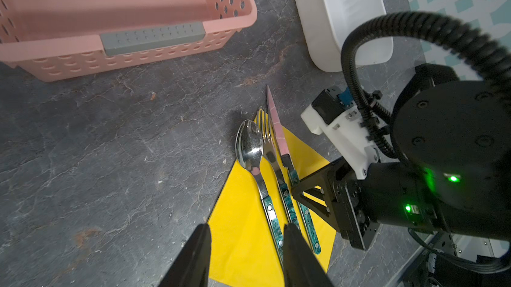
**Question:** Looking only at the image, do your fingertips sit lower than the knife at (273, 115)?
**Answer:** yes

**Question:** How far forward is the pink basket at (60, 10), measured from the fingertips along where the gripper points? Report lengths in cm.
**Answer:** ~16.9 cm

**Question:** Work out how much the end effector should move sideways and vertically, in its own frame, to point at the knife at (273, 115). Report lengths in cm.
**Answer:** right by 4.4 cm, down by 4.1 cm

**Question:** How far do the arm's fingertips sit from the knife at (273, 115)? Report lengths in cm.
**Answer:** ~21.8 cm

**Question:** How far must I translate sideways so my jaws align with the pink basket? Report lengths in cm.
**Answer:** left by 18.3 cm

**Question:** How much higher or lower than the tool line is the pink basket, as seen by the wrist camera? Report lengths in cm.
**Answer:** up by 8.8 cm

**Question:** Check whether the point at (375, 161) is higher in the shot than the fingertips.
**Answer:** yes

